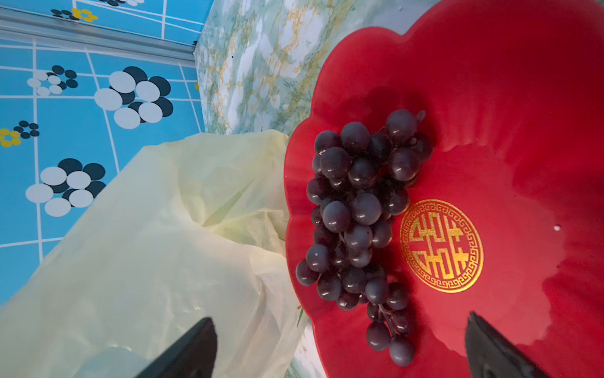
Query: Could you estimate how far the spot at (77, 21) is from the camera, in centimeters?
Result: approx. 59.6 cm
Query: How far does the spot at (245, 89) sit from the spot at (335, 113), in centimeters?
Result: approx. 27.5 cm
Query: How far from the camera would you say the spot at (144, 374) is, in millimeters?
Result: approx. 72 mm
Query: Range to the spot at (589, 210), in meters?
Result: approx. 0.089 m
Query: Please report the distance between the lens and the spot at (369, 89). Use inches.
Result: approx. 6.1 in
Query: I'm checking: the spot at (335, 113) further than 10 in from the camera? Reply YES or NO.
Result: NO
